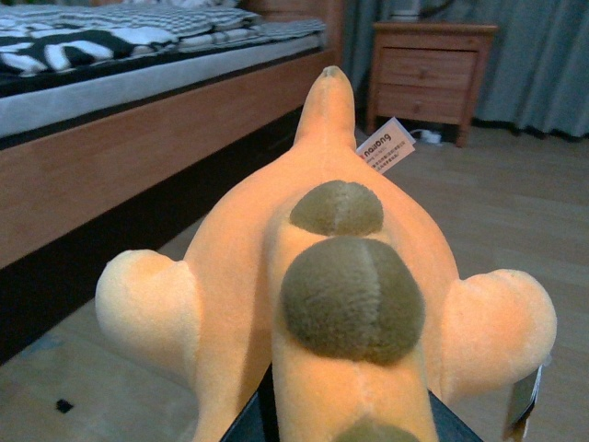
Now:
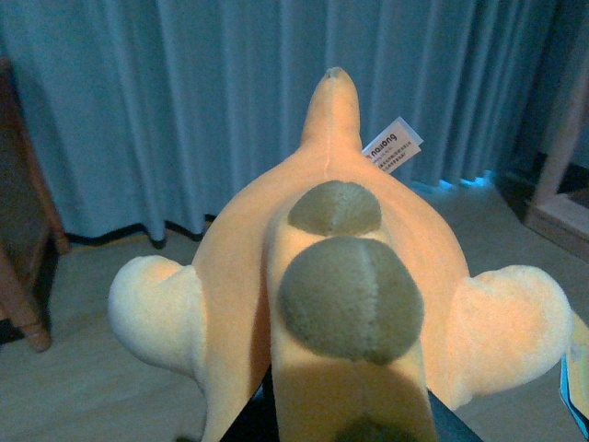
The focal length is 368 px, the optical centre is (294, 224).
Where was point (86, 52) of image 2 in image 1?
hidden
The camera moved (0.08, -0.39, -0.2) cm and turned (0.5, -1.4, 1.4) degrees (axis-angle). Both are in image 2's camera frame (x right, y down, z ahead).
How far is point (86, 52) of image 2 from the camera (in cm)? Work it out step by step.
Same point in image 1: hidden, so can't triangulate
Depth by eye: about 79.6 cm
